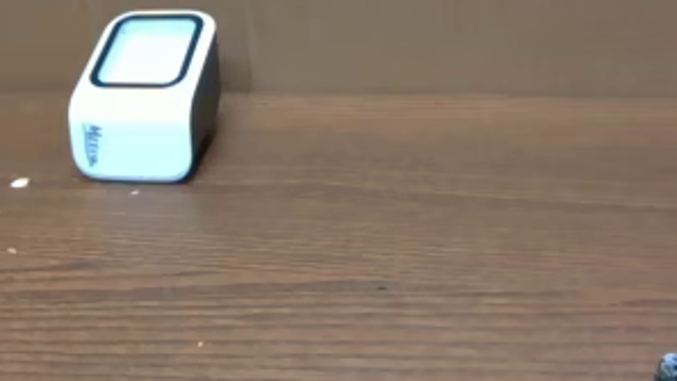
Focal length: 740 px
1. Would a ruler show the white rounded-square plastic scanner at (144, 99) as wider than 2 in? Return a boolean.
True
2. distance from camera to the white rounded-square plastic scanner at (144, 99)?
Maybe 51.4 cm.
